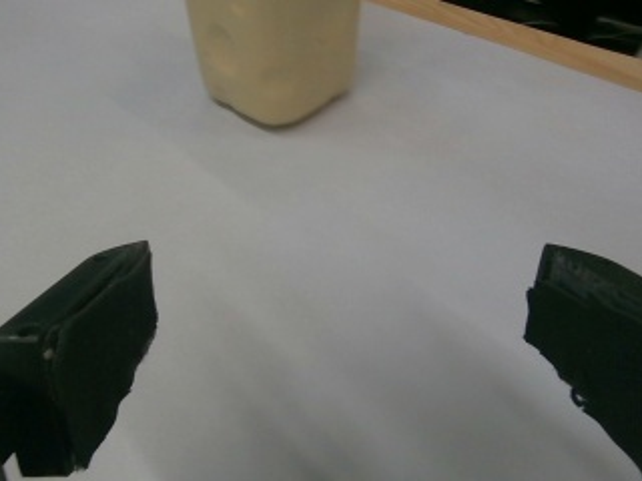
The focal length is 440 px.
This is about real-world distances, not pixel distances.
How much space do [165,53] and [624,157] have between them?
0.331m

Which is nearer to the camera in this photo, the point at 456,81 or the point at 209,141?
the point at 209,141

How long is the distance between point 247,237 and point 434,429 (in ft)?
0.389

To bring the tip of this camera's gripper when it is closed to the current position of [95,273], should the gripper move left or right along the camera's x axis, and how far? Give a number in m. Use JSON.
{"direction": "left", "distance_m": 0.038}

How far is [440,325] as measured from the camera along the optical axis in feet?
0.605

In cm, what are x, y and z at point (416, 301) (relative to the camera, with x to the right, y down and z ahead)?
(4.1, 2.7, 19.2)

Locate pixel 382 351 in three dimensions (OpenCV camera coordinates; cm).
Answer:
(2.4, 4.5, 17.6)

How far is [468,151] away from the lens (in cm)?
26.3

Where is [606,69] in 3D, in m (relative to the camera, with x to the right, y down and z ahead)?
(0.235, -0.142, 0.372)

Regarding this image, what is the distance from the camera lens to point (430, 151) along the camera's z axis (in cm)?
26.3

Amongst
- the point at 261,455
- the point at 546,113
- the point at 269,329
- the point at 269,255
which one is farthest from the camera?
the point at 546,113

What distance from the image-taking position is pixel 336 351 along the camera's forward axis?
17.6 centimetres

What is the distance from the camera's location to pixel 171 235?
8.47 inches

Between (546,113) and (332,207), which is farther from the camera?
(546,113)

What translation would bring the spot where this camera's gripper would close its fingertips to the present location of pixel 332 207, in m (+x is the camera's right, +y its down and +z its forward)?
(0.003, -0.024, 0.118)

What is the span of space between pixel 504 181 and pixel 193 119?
0.195 metres

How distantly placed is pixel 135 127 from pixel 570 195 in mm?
261

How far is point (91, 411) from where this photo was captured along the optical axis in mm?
62

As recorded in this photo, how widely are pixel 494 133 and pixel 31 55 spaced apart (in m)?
0.365

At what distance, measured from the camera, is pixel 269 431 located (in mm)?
154

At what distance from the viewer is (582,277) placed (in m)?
0.078

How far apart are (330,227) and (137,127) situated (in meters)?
0.152

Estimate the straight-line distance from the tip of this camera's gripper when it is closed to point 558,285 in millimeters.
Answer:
51

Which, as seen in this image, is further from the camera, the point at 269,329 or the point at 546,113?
the point at 546,113

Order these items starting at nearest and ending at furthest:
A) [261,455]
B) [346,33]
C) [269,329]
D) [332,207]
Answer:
[261,455] → [269,329] → [332,207] → [346,33]

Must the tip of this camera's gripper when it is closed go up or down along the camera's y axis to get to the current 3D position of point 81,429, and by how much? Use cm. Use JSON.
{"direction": "down", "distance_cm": 2.0}

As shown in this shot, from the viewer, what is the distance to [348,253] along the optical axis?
21.0 centimetres
